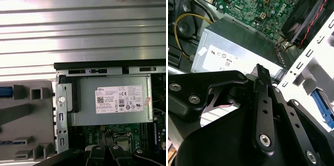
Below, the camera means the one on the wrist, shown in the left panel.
1. I'm curious how wide the power supply box at 110,104 is.
Approx. 77 millimetres.
2. So how long's the power supply box at 110,104?
Approx. 115 millimetres.
3. Ranking the power supply box at 110,104 and the grey holder at 27,117 by distance from the camera, which comes out farther?
The grey holder.
